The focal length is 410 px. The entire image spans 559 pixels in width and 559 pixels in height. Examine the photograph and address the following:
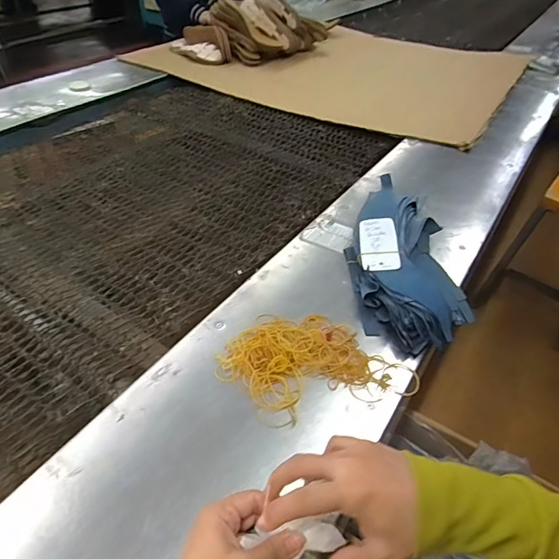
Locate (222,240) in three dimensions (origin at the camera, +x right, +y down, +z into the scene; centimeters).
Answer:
(-10.1, -6.9, 72.7)

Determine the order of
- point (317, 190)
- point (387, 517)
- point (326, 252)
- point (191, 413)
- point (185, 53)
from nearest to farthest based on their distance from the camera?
point (387, 517) → point (191, 413) → point (326, 252) → point (317, 190) → point (185, 53)

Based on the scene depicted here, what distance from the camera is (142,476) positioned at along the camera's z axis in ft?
1.312

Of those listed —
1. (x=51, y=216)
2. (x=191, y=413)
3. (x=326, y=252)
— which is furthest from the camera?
(x=51, y=216)

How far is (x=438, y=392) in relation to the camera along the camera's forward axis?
1.378m

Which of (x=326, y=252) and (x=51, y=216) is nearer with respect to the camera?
(x=326, y=252)

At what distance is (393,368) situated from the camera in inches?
19.67

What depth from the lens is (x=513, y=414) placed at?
1366mm

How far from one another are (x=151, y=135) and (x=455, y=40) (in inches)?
55.43

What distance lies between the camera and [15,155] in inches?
36.20

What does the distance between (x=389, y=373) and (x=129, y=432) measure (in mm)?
300

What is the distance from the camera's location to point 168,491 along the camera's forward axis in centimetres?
39.1

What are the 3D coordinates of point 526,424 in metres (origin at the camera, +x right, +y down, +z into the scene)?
(0.818, 0.482, 1.369)

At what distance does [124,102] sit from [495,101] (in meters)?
1.030

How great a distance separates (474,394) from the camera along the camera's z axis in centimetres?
137.5

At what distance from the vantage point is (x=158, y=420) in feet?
1.456

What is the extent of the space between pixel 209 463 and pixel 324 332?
205 mm

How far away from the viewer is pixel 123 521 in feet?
1.221

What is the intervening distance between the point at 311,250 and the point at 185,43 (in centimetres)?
113.0

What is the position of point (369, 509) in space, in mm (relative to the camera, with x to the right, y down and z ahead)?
(62, 159, 285)

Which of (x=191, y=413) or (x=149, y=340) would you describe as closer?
(x=191, y=413)

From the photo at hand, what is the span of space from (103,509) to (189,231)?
0.471m

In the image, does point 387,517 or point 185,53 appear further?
point 185,53
